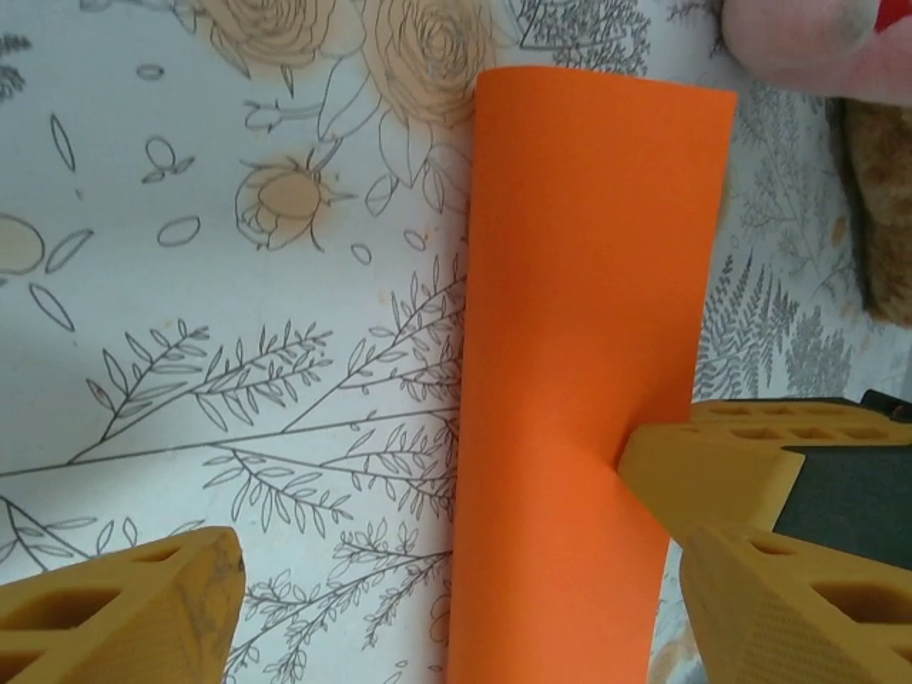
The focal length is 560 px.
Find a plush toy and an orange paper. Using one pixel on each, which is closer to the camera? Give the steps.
Plush toy: at (831, 49), depth: about 16.9 cm
Orange paper: at (600, 167), depth: about 12.6 cm
Comparison: 12.6 < 16.9
Answer: orange paper
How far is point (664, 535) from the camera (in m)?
0.157
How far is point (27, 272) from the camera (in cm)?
9.1
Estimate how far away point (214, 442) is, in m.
0.117
